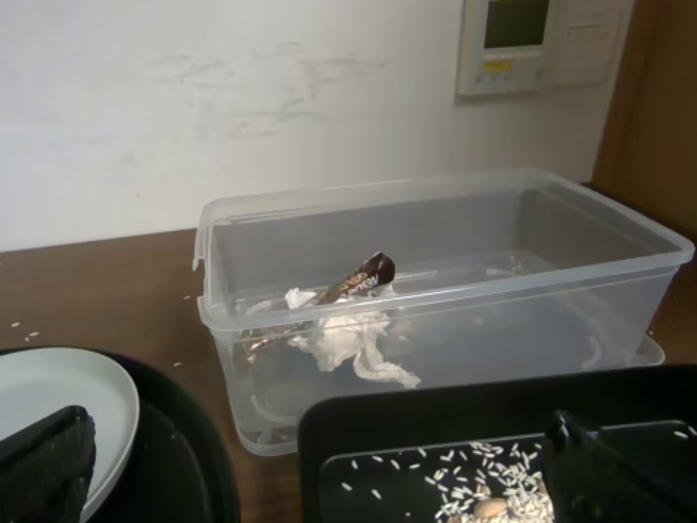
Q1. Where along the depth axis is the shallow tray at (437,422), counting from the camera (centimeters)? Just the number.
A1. 29.9

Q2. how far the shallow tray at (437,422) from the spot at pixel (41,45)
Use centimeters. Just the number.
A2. 53.0

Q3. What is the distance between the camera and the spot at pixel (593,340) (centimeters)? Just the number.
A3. 35.7

